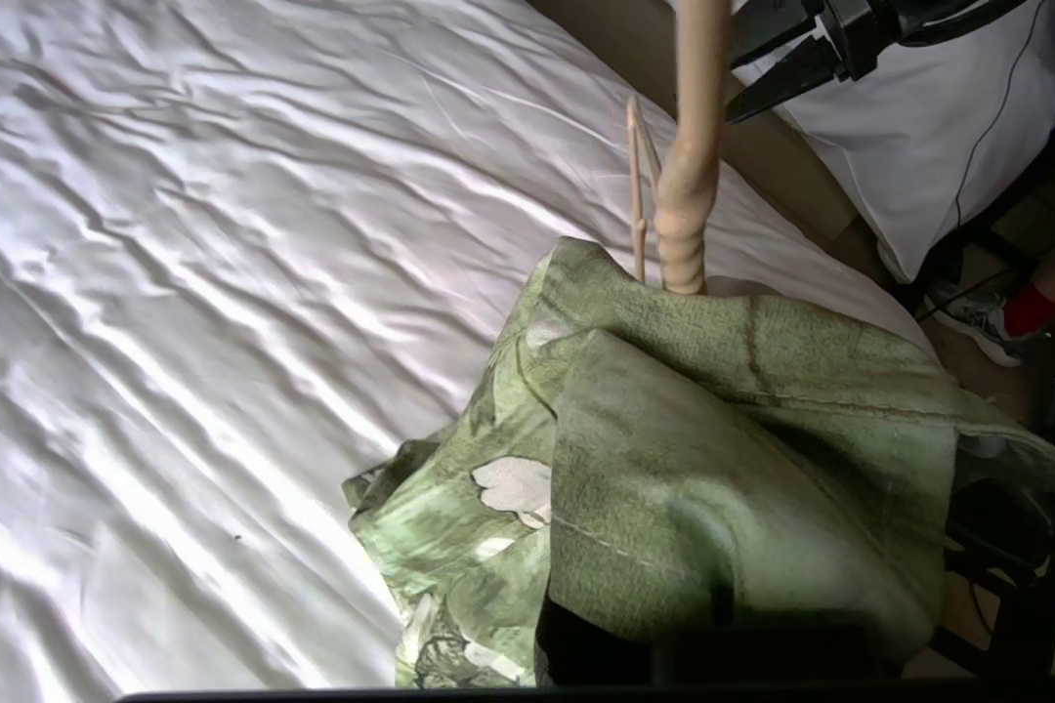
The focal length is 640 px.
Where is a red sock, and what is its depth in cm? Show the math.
Location: (1028, 310)
Endpoints: (1005, 330), (1043, 297)
Size in pixels = sqrt((1043 - 1005)**2 + (330 - 297)**2) = 50 px
Actual size ~ 11.4 cm
Distance from the camera = focal length * actual size / size in pixels = 640 * 11.4 / 50 = 145.9 cm
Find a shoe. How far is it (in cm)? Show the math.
Location: (971, 315)
Endpoints: (968, 335), (998, 295)
Size in pixels = sqrt((998 - 968)**2 + (335 - 295)**2) = 50 px
Actual size ~ 11.0 cm
Distance from the camera = focal length * actual size / size in pixels = 640 * 11.0 / 50 = 140.8 cm
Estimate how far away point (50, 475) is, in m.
0.392
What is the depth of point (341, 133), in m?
0.569
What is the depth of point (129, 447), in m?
0.411
